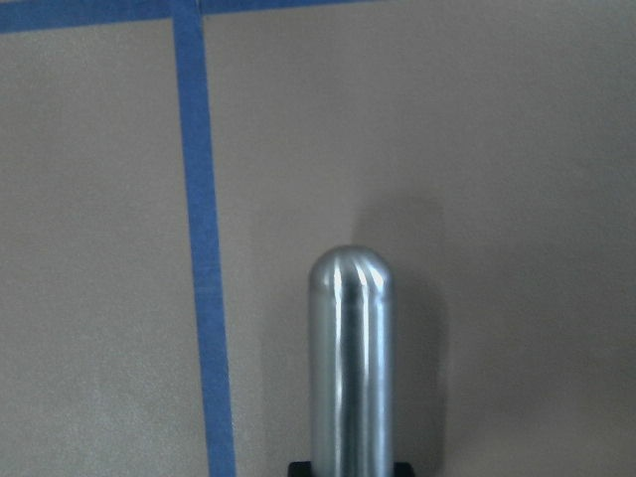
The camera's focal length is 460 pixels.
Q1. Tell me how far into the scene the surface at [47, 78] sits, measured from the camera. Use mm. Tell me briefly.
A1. Looks like 155 millimetres.

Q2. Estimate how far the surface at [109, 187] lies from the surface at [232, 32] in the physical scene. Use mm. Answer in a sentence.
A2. The distance is about 66 millimetres.

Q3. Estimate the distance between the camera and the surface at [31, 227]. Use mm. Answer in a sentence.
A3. I'd say 162 millimetres.

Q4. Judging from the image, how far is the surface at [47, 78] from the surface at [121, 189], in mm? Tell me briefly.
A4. 44 millimetres

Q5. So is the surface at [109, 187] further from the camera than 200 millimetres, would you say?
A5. Nope.

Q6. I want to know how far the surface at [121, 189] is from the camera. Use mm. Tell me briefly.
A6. 157 millimetres, roughly.

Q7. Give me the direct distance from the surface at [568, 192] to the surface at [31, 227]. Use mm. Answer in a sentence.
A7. It's about 180 millimetres.

